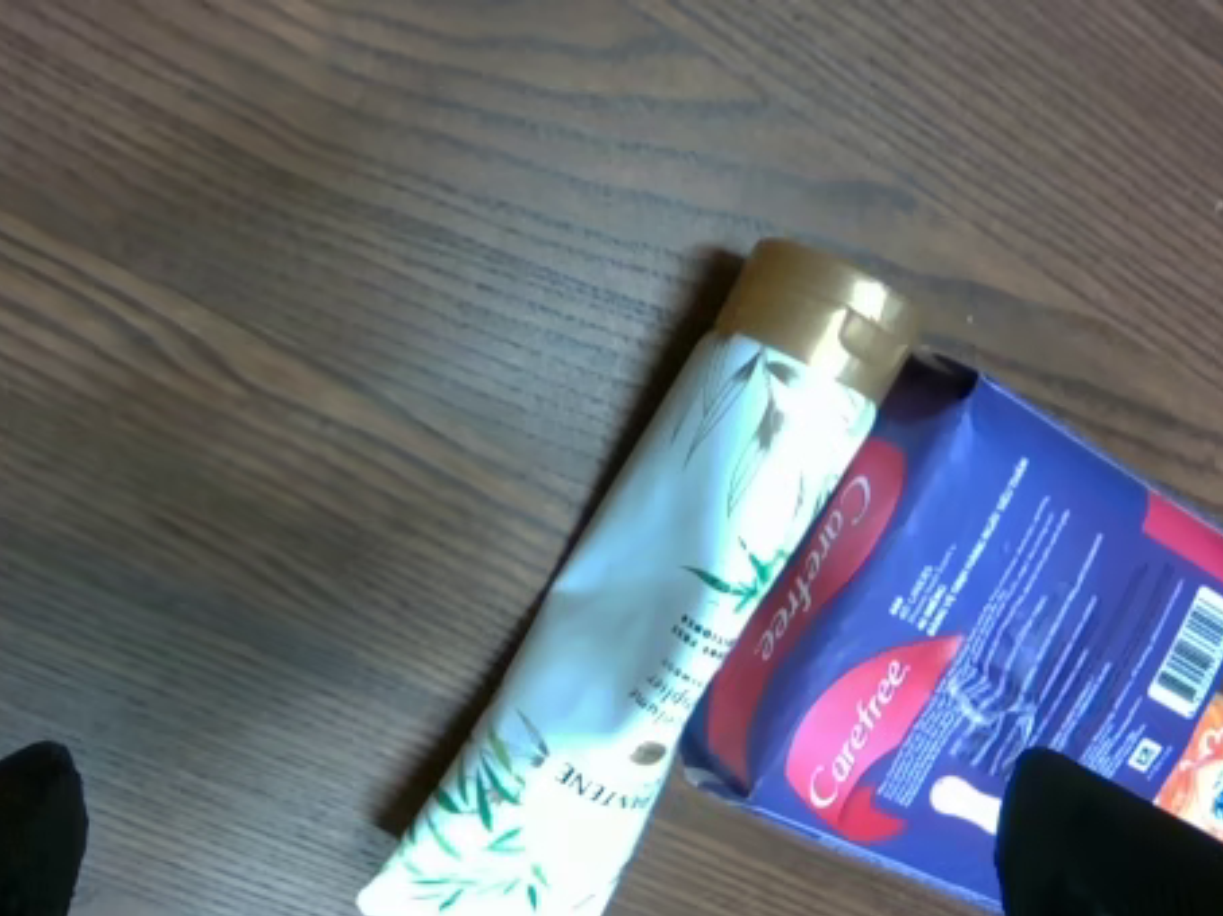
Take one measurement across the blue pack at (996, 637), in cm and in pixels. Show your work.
Actual size ~ 11.8 cm
Edge pixels: (861, 855), (1107, 459)
Size in the image = sqrt((1107 - 861)**2 + (855 - 459)**2) = 466 px
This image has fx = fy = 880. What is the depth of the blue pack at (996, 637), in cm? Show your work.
Distance = focal length * actual size / size in the image = 880 * 11.8 / 466 = 22.3 cm
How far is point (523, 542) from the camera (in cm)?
25.0
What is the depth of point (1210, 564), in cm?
22.6
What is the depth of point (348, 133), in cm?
22.4
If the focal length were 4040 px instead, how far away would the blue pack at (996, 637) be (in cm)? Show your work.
Distance = focal length * actual size / size in the image = 4040 * 11.8 / 466 = 102.3 cm
